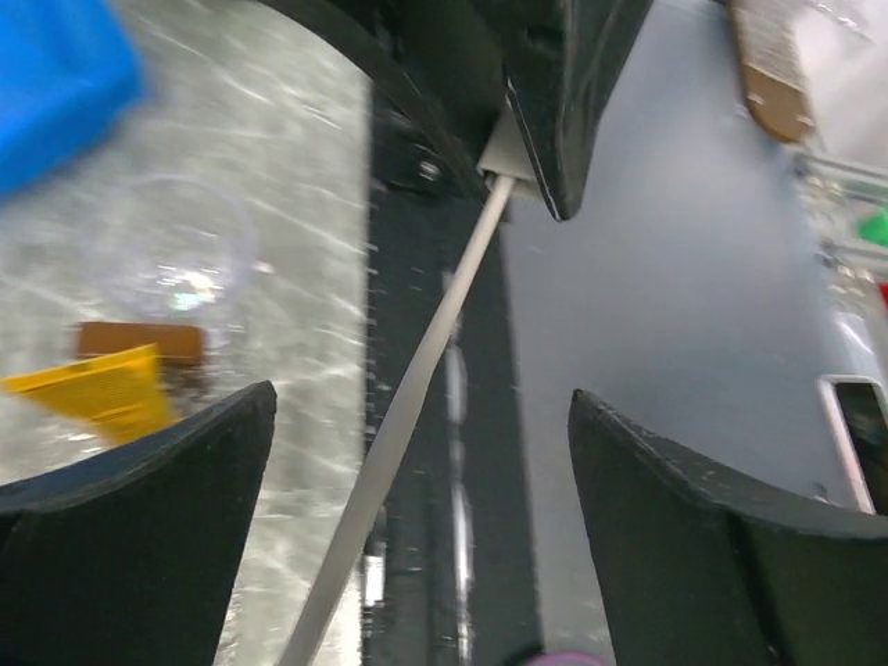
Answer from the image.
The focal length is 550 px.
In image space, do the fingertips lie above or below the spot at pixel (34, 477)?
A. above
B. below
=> A
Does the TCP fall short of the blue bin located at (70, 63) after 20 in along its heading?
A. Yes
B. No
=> B
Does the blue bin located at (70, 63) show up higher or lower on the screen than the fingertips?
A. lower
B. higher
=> B
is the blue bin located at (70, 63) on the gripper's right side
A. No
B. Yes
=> A
